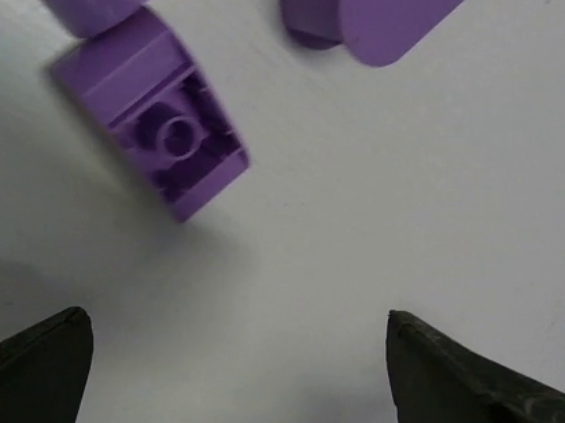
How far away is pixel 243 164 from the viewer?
0.582ft

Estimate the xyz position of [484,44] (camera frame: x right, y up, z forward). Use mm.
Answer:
(90, 74, 252)

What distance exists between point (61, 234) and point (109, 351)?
0.178ft

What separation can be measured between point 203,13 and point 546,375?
1.535ft

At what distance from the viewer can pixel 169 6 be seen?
0.535ft

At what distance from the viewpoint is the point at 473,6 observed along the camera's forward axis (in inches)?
9.36

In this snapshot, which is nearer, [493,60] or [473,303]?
[493,60]

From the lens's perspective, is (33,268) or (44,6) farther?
(33,268)

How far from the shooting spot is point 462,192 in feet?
0.955

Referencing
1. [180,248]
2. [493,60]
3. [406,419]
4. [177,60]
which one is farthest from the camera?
[493,60]

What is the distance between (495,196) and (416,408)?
220 mm

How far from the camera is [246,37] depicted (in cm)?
18.2

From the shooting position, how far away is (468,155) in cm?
28.0

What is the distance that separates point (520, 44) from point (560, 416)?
233 mm

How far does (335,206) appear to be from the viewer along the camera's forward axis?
23.8 cm

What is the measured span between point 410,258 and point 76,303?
17.5 centimetres

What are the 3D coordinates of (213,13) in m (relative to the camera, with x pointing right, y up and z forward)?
(-0.022, 0.061, 0.172)

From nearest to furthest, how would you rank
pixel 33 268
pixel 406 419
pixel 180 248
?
pixel 406 419, pixel 33 268, pixel 180 248

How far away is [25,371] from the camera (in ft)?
0.340

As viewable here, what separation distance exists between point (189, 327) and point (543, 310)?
31.7 centimetres

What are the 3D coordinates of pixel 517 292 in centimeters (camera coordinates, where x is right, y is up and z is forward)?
(16.5, -5.7, 38.1)

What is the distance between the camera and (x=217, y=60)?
179 mm
